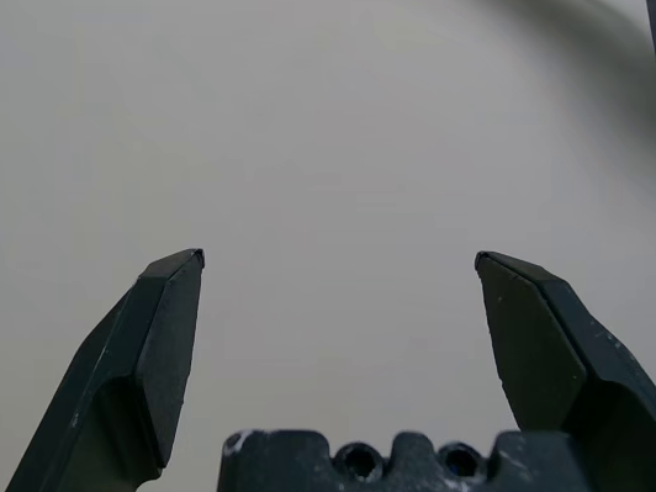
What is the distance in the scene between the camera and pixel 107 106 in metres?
0.328

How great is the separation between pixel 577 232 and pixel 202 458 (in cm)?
21.0

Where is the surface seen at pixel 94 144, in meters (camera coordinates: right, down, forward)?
(-0.148, -0.064, 0.302)

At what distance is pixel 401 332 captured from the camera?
220mm

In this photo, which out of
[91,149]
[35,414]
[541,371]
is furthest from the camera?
[91,149]

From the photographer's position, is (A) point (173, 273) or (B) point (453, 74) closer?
(A) point (173, 273)

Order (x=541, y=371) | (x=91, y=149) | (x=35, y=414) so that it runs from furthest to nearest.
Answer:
1. (x=91, y=149)
2. (x=35, y=414)
3. (x=541, y=371)

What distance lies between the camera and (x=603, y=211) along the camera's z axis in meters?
0.265

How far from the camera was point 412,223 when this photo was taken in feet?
0.850

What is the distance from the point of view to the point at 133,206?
10.51 inches

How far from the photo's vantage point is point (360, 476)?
2.49 inches

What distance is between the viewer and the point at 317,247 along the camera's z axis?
25.0cm

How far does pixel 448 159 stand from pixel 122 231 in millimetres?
189

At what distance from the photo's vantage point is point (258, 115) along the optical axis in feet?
1.045

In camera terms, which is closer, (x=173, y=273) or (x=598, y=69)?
(x=173, y=273)

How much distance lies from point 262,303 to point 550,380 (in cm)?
15.5

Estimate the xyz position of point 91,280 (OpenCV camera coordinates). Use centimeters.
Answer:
(-11.7, 1.7, 23.6)

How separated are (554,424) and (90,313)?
0.204 meters

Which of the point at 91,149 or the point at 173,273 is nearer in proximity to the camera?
the point at 173,273

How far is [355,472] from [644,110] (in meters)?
0.346

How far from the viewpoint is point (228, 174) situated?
0.284 metres

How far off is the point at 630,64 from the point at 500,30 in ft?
0.309

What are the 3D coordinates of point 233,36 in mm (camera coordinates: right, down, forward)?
(-75, -167, 382)
